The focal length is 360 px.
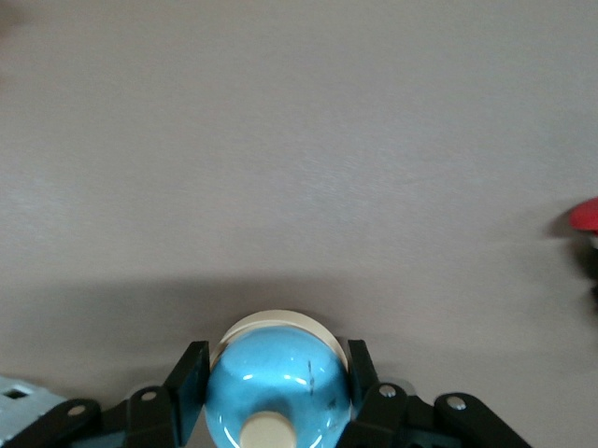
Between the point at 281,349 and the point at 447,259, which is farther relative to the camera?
the point at 447,259

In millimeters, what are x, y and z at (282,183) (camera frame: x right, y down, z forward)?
(-9, -20, 172)

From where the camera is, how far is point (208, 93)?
17.2cm

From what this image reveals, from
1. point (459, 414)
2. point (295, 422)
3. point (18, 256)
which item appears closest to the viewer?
point (459, 414)

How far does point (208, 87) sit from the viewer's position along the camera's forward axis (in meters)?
0.173

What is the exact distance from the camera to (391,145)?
17.3 cm

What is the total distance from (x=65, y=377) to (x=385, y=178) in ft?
0.578

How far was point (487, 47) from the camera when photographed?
0.576 ft

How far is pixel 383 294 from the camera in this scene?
0.561 feet

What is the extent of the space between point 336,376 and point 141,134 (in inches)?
5.49

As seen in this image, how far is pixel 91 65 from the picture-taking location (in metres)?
0.172

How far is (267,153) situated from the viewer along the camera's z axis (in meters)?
0.172

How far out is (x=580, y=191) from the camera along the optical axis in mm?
174

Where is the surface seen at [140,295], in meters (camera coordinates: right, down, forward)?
(-0.075, 0.033, 0.168)

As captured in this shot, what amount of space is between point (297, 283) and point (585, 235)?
141mm

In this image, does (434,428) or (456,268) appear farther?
(456,268)

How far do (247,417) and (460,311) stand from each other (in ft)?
0.354

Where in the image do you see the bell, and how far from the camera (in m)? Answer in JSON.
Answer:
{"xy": [278, 377], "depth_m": 0.131}
